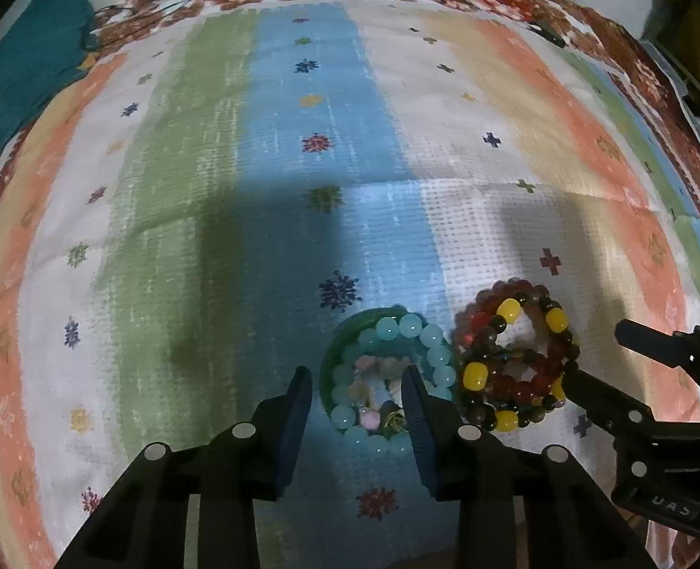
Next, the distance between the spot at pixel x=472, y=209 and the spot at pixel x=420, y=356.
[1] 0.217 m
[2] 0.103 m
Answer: [2]
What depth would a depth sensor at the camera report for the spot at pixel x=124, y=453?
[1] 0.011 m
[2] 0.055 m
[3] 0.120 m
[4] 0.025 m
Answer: [3]
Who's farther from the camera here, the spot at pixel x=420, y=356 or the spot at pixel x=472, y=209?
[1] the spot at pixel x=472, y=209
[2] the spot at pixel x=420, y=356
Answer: [1]
